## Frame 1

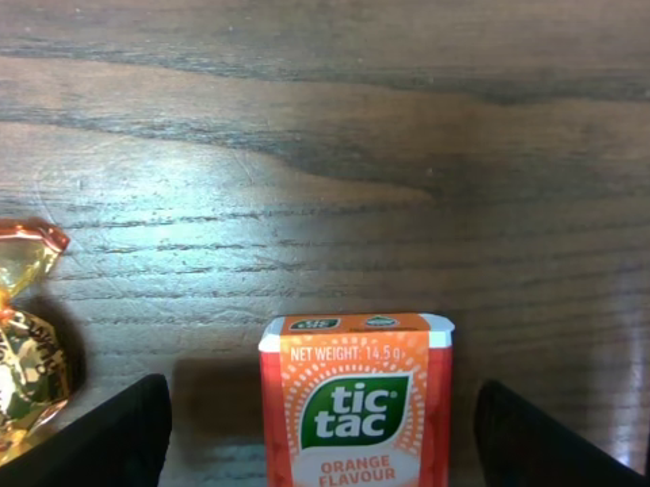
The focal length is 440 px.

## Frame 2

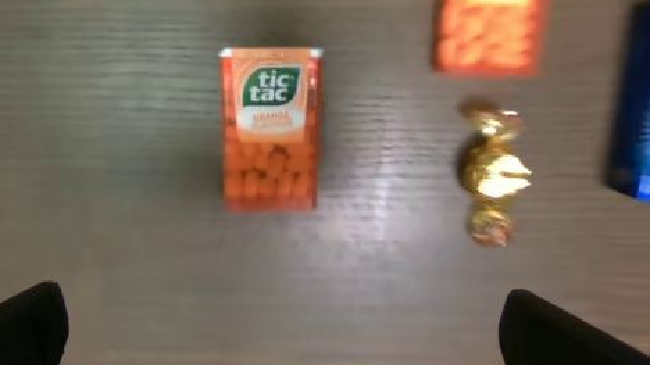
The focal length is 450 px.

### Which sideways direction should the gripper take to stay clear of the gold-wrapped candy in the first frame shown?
right

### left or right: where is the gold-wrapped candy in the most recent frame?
right

